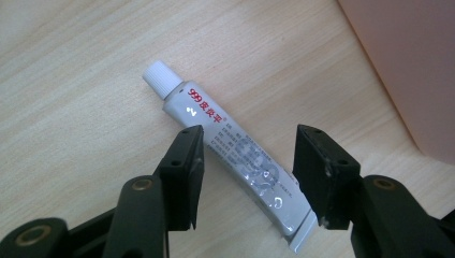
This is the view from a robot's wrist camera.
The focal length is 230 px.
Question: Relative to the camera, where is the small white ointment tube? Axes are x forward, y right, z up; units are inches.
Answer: (5.0, 0.9, -1.2)

